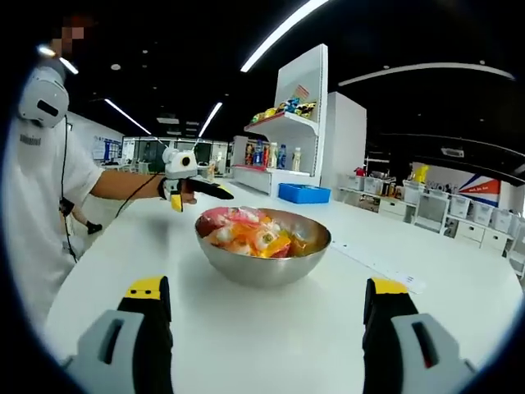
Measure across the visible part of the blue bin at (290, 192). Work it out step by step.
Real size: about 30.3 cm
Opposite edges: (279, 192), (329, 195)
Size in pixels = sqrt((329 - 279)^2 + (195 - 192)^2) = 50 px
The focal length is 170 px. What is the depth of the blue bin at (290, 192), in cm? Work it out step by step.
Distance = focal length * real size / size in pixels = 170 * 30.3 / 50 = 103.0 cm
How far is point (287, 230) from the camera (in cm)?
31.7
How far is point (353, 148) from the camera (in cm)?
297.1
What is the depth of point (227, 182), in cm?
156.0
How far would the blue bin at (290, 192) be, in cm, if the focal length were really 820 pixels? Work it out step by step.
Distance = focal length * real size / size in pixels = 820 * 30.3 / 50 = 496.9 cm
